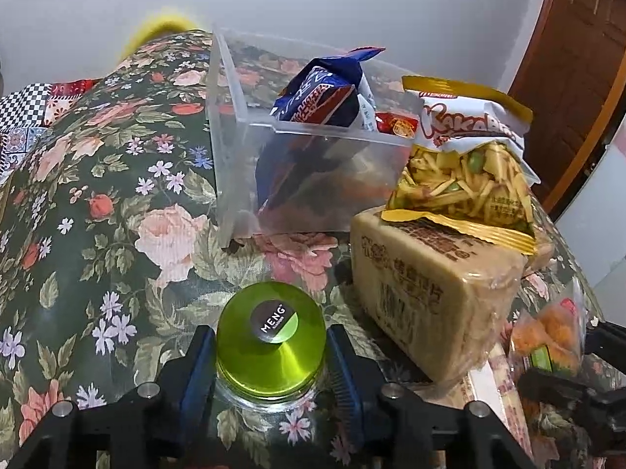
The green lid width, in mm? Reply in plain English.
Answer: I'd put it at 40 mm.
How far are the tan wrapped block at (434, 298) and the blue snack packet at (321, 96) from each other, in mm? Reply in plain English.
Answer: 88 mm
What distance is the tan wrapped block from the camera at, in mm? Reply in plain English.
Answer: 92 mm from the camera.
